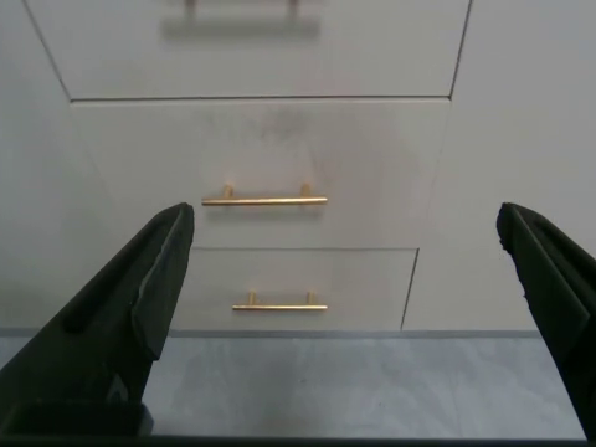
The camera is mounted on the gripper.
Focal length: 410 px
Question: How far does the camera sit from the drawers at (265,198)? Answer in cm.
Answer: I'd say 51.9 cm.

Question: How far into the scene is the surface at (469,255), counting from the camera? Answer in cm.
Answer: The surface at (469,255) sits about 60.0 cm away.

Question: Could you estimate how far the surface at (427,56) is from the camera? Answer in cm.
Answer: 39.0 cm or so.

